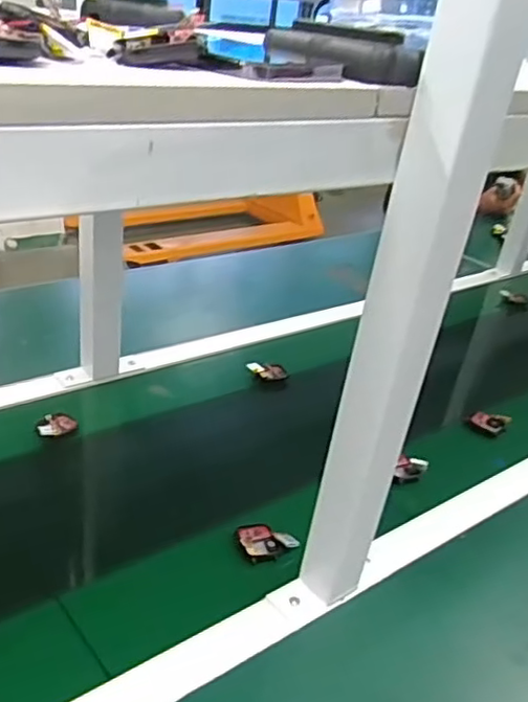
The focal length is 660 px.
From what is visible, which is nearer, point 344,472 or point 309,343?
point 344,472

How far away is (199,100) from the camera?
0.344 metres

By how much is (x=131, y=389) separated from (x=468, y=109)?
59.8 centimetres

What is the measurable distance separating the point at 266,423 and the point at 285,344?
0.365ft

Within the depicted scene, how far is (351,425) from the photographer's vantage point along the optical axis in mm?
502

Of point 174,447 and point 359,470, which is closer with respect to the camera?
point 359,470

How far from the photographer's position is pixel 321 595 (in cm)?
56.5

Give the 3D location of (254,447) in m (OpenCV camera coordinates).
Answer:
(-0.016, 0.137, 0.909)

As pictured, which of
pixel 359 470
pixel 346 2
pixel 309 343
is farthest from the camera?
pixel 309 343

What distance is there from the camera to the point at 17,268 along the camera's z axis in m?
2.437

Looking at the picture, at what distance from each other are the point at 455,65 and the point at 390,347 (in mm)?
174

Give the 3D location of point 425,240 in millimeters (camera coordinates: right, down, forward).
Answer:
(98, -67, 423)

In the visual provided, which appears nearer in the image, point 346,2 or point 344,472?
point 346,2

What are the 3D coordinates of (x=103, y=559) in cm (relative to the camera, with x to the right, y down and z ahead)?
(-24.0, 31.1, 93.3)

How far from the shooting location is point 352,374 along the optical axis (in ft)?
1.612

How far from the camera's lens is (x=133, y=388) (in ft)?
2.870

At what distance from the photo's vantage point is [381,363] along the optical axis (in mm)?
470

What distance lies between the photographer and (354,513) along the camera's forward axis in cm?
52.4

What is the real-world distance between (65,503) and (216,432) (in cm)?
52.7

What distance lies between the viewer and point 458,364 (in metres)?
1.521

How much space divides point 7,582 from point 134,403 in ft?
2.047

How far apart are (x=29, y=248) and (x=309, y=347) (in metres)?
2.055

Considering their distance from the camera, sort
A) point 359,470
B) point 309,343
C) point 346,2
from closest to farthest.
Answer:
1. point 346,2
2. point 359,470
3. point 309,343
